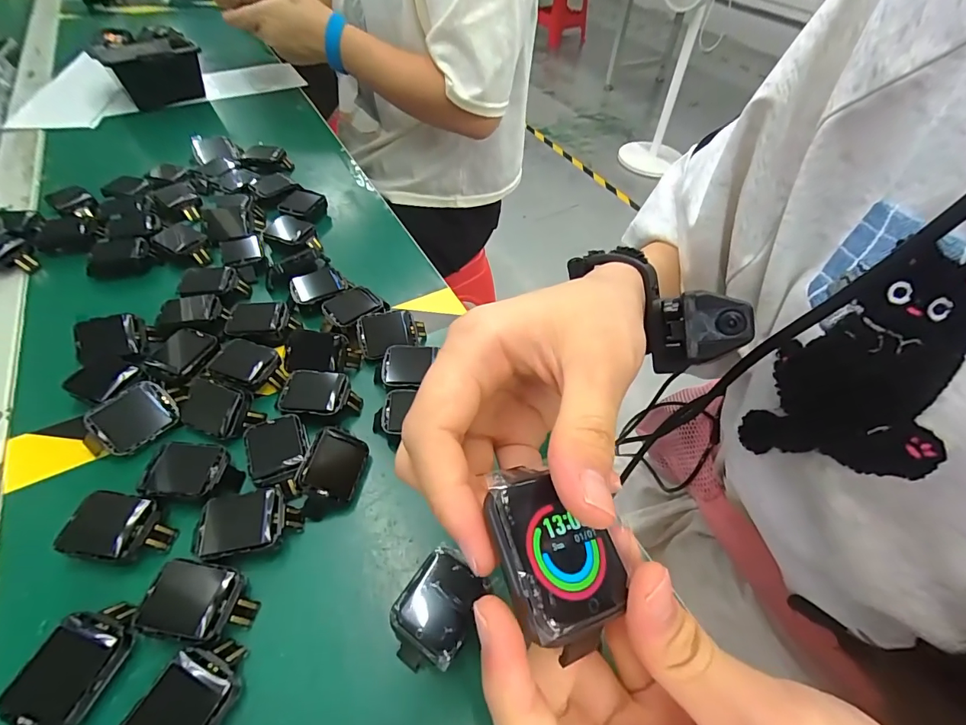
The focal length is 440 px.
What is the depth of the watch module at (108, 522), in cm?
22.6
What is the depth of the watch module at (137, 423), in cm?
26.4
